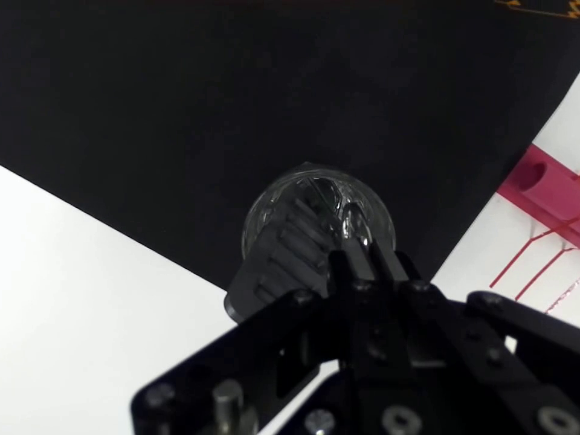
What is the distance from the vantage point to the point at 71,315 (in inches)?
14.32

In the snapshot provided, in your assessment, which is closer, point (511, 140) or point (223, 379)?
point (223, 379)

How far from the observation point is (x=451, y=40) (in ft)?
0.994

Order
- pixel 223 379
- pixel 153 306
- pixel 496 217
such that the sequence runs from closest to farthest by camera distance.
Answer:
pixel 223 379 < pixel 496 217 < pixel 153 306

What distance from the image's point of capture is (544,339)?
4.17 inches

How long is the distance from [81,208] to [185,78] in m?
0.137

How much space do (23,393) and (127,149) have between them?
0.839ft

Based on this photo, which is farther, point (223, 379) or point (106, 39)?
point (106, 39)

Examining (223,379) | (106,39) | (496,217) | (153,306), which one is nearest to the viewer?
(223,379)

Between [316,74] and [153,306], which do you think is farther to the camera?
[153,306]

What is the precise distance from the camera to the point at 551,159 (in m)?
0.317

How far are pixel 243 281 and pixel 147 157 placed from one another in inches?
7.25

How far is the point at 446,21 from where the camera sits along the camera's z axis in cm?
30.0

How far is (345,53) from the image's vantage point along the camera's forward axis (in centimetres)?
30.6

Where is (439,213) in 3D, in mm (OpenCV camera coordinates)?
(120, -3, 334)

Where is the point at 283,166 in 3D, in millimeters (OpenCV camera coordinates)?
(-5, -40, 327)

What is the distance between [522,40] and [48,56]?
352mm

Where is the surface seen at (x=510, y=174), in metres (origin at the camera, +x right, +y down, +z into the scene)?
(0.171, -0.033, 0.323)

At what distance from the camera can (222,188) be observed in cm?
33.2

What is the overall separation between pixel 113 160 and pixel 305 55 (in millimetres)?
171

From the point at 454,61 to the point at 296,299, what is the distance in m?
0.262

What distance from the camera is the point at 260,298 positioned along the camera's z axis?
0.608 ft

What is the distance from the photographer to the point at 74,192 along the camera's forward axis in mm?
336
